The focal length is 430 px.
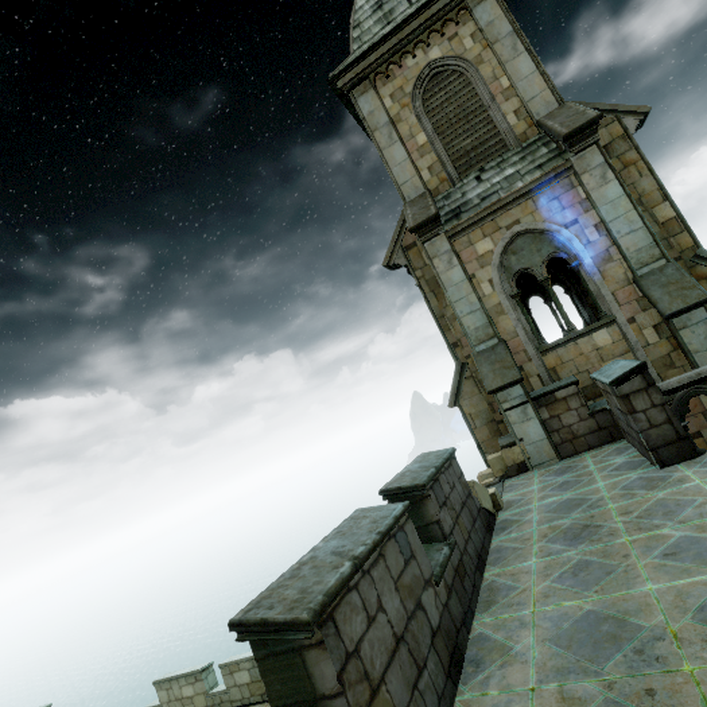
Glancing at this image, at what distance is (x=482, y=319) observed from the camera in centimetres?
1162

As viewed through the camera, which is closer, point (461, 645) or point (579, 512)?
point (461, 645)

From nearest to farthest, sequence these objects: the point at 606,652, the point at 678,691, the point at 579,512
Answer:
the point at 678,691, the point at 606,652, the point at 579,512

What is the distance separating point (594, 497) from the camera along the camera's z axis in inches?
287

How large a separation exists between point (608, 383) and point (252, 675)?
46.1 ft

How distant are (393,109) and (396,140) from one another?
1000 millimetres

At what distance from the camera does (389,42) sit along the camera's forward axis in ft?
43.3

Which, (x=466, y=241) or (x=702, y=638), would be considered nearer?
(x=702, y=638)

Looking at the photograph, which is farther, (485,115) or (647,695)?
(485,115)

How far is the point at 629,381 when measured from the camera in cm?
738

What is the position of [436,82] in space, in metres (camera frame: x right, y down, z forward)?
(2.55, -8.22, 13.00)

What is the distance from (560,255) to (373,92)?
26.1 feet

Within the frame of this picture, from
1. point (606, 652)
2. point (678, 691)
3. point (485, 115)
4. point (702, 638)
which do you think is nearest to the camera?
point (678, 691)

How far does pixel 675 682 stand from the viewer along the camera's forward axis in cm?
318

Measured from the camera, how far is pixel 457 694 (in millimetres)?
4060

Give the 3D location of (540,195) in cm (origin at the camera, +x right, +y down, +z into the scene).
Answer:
(485, -408, 1111)

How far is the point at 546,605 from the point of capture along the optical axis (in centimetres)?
484

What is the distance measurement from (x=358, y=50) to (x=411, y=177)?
193 inches

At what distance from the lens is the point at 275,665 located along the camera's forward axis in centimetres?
300

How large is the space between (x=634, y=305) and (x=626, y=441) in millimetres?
3244

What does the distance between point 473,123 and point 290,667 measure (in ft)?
44.9

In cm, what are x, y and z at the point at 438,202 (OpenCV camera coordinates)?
(253, -447, 1270)

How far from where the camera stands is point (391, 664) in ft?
11.2
